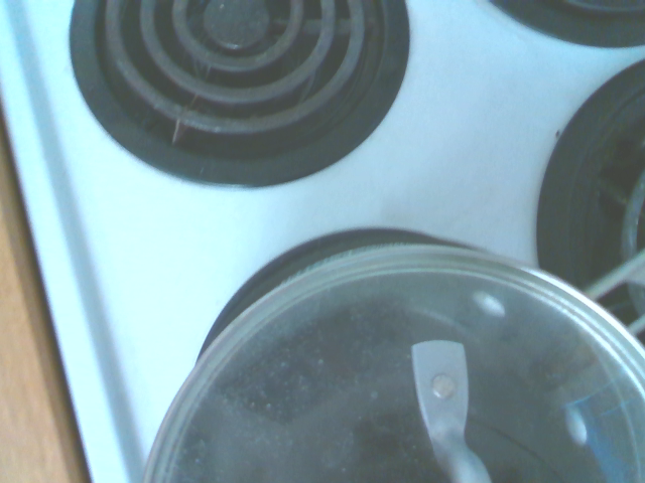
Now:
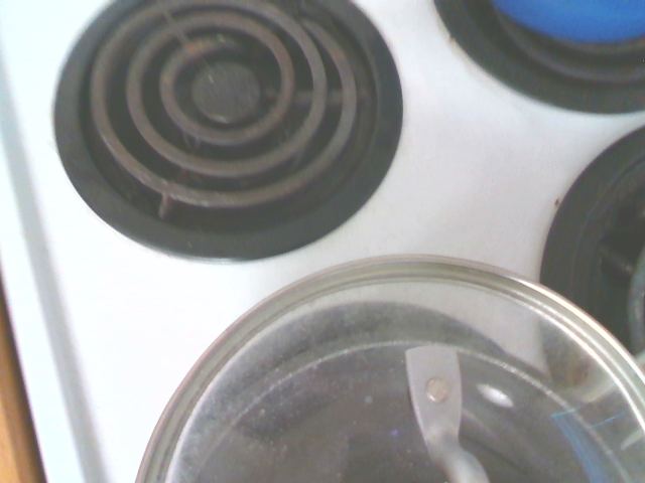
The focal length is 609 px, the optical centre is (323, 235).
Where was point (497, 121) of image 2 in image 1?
[502, 52]
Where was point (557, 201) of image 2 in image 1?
[558, 132]
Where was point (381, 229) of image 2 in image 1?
[386, 157]
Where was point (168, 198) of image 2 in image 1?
[181, 124]
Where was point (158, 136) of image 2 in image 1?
[171, 63]
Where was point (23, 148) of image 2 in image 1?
[41, 73]
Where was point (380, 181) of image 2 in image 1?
[386, 110]
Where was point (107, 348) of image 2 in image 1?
[126, 265]
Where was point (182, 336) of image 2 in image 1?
[197, 255]
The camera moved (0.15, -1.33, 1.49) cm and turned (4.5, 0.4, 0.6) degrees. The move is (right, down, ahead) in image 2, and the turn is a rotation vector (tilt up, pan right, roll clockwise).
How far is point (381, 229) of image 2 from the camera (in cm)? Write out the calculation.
Same point in image 1: (386, 157)
Lens distortion: small
With the camera's turn undone = (386, 157) rotated by (-4.5, -0.4, -0.6) degrees = (381, 205)
Shift in y = 205 − 229 = -24 px
Pixels from centre = 205 − 235 = -30 px
Depth = (focal length × move down − pixels from centre × move ahead) ÷ shift = (609 × (-1.33) − (-30) × 1.49) ÷ (-24) = (-809.97 − (-44.7)) ÷ (-24) = -765.27 ÷ (-24) = 31.9 cm
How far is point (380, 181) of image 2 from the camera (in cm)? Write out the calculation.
Same point in image 1: (386, 110)
Lens distortion: small
With the camera's turn undone = (386, 110) rotated by (-4.5, -0.4, -0.6) degrees = (380, 159)
Shift in y = 159 − 181 = -22 px
Pixels from centre = 159 − 235 = -76 px
Depth = (focal length × move down − pixels from centre × move ahead) ÷ shift = (609 × (-1.33) − (-76) × 1.49) ÷ (-22) = (-809.97 − (-113.24)) ÷ (-22) = -696.73 ÷ (-22) = 31.7 cm
